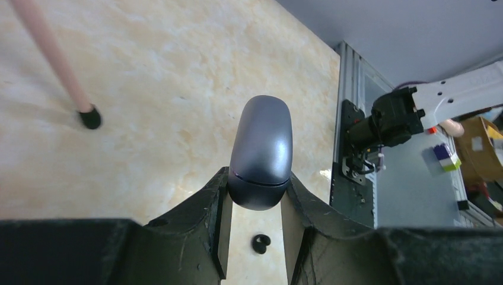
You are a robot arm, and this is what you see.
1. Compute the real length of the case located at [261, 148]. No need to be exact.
Around 5 centimetres, longest side.
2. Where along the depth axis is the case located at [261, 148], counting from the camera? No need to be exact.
Roughly 11 centimetres from the viewpoint.
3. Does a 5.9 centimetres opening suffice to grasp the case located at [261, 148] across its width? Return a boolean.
true
